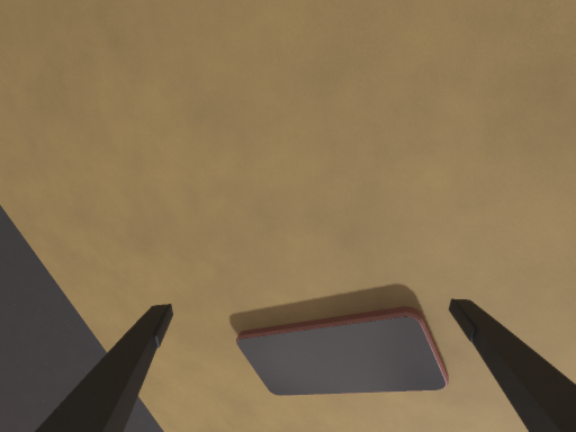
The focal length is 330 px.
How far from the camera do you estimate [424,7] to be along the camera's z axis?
0.13 metres

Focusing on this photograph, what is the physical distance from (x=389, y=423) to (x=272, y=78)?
0.27 m

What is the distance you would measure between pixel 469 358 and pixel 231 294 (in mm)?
162

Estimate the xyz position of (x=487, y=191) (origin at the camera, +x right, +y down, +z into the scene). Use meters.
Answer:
(0.094, -0.011, 0.157)

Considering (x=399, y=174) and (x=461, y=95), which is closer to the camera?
(x=461, y=95)

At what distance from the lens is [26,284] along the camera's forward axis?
164.8 cm

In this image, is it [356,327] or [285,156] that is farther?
[356,327]

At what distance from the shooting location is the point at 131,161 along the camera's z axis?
0.21m

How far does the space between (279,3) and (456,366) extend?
0.753 feet

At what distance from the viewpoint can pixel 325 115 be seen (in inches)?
6.40

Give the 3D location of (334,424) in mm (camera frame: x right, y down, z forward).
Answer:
(40, 178, 285)

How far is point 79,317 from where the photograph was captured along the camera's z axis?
5.416 feet

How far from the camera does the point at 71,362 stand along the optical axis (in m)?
1.92

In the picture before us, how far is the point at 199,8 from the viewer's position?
15.6 cm

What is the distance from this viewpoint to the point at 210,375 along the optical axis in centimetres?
30.6

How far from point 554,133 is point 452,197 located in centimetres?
4.6

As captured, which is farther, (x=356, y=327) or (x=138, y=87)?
(x=356, y=327)
